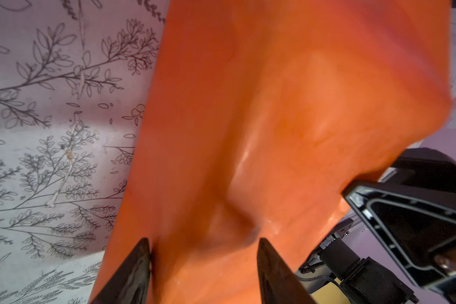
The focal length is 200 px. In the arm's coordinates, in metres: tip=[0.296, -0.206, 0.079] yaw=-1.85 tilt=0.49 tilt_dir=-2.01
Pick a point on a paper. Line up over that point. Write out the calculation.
Paper: pixel (48, 20)
Spot straight below the gripper: (158, 162)
Offset right in the picture: about -0.038 m
Offset up in the picture: about 0.087 m
Picture right, in the arm's axes = (cos(yaw), sin(yaw)) = (cos(-1.85), sin(-1.85)) = (-0.276, -0.961)
Picture up, in the arm's axes = (-sin(yaw), cos(yaw)) = (0.961, -0.276)
Move = offset right * picture right + offset up * picture up = -0.038 * (-0.276, -0.961) + 0.087 * (0.961, -0.276) = (0.094, 0.013) m
New position = tip + move = (0.296, -0.206) + (0.094, 0.013) = (0.390, -0.193) m
Length of the move = sqrt(0.094^2 + 0.013^2) = 0.095 m
Lined up already (within 0.02 m)? 0.095 >= 0.02, so no
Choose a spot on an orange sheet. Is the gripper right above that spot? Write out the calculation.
Orange sheet: pixel (301, 79)
Spot straight below the gripper: (158, 162)
Offset right in the picture: about 0.031 m
Offset up in the picture: about 0.073 m
Picture right, in the arm's axes = (cos(yaw), sin(yaw)) = (cos(-1.85), sin(-1.85)) = (-0.276, -0.961)
Picture up, in the arm's axes = (-sin(yaw), cos(yaw)) = (0.961, -0.276)
Move = offset right * picture right + offset up * picture up = 0.031 * (-0.276, -0.961) + 0.073 * (0.961, -0.276) = (0.062, -0.050) m
New position = tip + move = (0.296, -0.206) + (0.062, -0.050) = (0.358, -0.256) m
Length of the move = sqrt(0.062^2 + (-0.050)^2) = 0.080 m
Lined up (within 0.02 m)? 0.080 >= 0.02, so no
